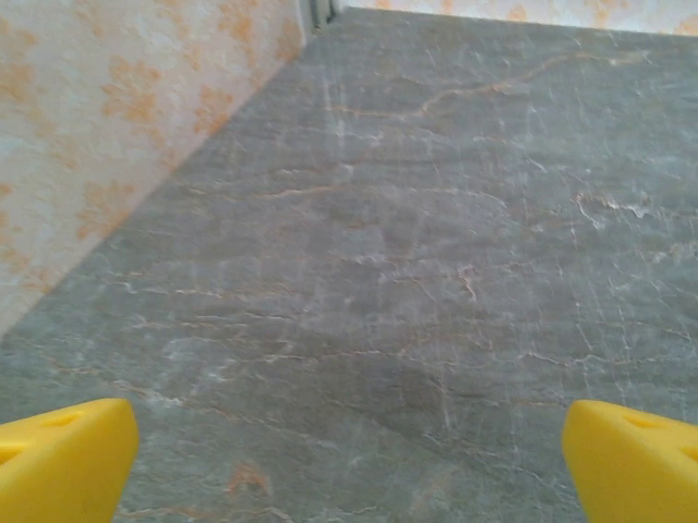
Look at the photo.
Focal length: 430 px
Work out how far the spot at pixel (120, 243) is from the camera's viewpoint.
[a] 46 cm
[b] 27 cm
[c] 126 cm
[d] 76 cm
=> b
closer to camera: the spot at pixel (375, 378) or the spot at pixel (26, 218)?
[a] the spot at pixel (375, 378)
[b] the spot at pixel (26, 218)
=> a
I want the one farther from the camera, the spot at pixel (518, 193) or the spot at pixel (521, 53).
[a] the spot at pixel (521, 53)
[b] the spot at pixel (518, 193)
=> a
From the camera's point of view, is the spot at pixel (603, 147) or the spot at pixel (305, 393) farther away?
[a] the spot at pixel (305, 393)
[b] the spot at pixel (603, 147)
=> b
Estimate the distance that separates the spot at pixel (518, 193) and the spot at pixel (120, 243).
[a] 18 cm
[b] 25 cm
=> b
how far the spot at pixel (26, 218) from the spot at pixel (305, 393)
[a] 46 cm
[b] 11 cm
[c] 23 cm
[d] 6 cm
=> c
